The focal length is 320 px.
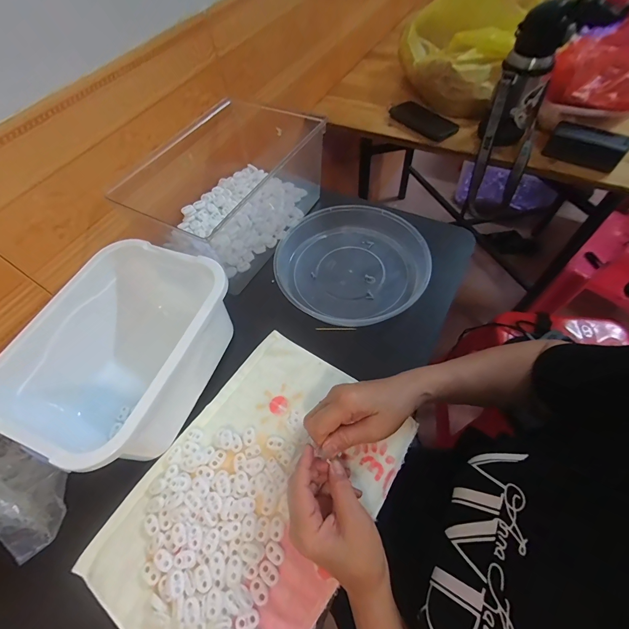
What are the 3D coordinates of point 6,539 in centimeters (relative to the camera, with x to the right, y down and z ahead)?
(-27.5, 20.1, 28.6)

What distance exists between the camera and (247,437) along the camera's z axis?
39.0cm

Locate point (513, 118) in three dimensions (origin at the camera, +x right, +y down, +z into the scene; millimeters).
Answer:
(411, -403, 660)

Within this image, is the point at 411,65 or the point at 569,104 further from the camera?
the point at 411,65

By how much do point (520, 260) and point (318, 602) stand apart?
156.4 centimetres

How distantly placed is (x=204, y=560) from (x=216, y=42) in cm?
74.1

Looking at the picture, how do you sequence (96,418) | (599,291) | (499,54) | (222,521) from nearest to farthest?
(222,521) < (96,418) < (499,54) < (599,291)

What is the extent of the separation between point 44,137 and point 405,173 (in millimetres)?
1563

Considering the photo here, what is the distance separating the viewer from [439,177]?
1.66 meters

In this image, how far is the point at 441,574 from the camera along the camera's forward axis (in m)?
0.29

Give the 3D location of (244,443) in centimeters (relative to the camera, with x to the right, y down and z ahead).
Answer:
(-8.4, 15.6, 38.6)

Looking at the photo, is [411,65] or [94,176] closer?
[94,176]

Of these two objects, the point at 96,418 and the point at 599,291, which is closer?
the point at 96,418

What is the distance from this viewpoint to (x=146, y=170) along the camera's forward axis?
510mm

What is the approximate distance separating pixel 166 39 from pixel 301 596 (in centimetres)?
72.7

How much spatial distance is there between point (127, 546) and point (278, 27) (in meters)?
1.08

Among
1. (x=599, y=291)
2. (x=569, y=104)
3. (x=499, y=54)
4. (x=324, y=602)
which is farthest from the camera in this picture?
(x=599, y=291)

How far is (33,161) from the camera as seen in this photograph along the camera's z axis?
38.7cm

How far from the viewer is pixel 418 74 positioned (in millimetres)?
793

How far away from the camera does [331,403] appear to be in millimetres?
330

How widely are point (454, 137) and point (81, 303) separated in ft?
2.66

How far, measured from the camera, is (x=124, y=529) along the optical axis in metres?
0.35

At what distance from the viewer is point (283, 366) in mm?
441
